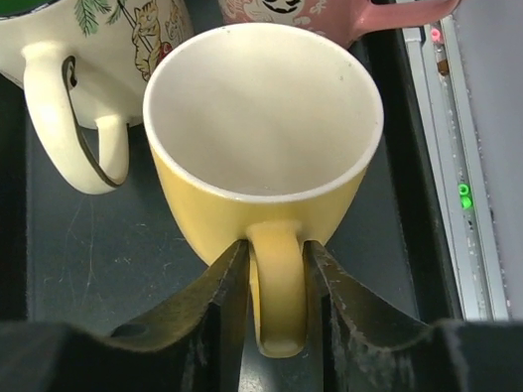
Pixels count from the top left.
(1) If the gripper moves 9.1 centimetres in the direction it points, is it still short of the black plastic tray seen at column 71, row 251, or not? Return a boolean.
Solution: false
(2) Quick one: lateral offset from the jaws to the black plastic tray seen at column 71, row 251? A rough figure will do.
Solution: Maybe 12 centimetres left.
